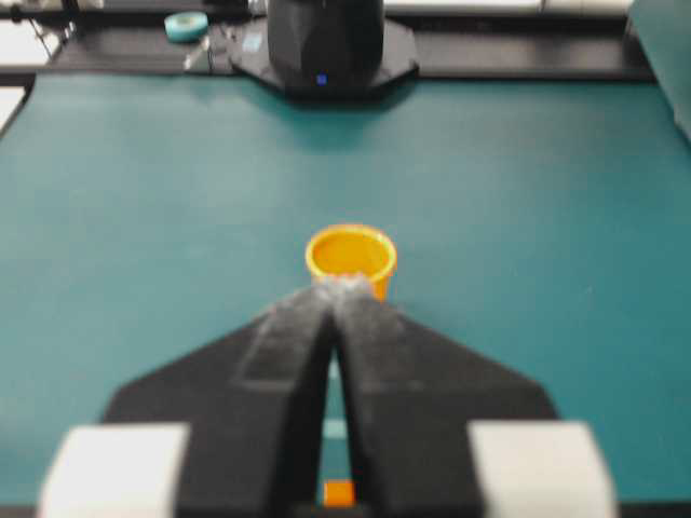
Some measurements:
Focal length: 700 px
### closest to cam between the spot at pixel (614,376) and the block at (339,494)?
That would be the block at (339,494).

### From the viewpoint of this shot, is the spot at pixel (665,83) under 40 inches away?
Yes

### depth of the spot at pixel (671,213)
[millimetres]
That's 576 millimetres.

